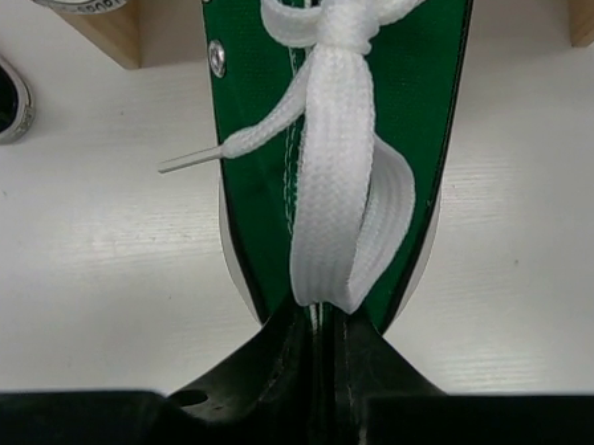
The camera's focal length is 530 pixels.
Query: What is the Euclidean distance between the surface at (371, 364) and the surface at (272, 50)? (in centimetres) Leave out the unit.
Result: 9.3
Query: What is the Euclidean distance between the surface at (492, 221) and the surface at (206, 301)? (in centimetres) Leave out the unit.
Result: 24.9
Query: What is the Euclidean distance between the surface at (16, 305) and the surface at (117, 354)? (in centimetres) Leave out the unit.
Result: 9.5
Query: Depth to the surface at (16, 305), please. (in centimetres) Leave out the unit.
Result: 45.7
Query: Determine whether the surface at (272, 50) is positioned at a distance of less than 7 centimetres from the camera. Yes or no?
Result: No.
